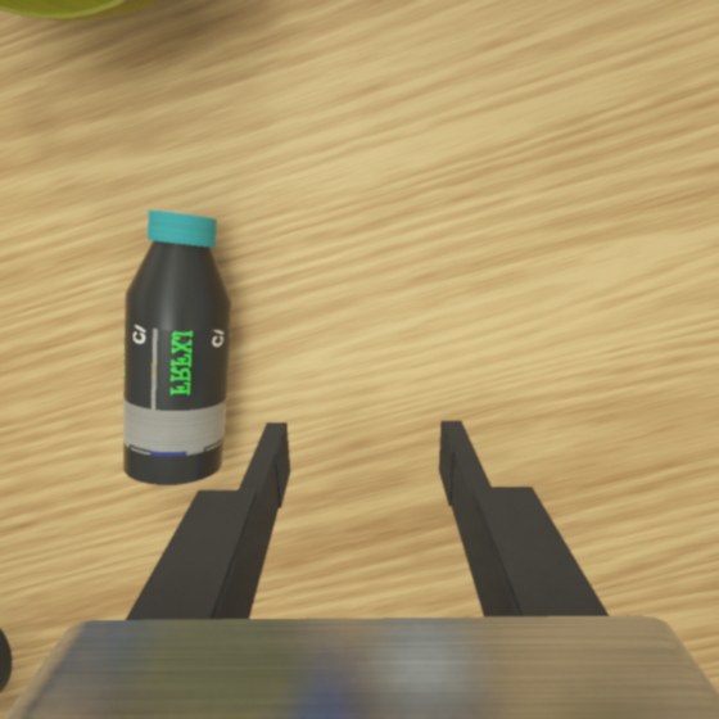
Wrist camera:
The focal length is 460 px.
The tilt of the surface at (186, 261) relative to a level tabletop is 38°.
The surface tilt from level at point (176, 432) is 24°.
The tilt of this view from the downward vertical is 12°.
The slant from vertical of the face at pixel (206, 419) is 33°.
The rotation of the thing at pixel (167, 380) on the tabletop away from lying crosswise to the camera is 83°.
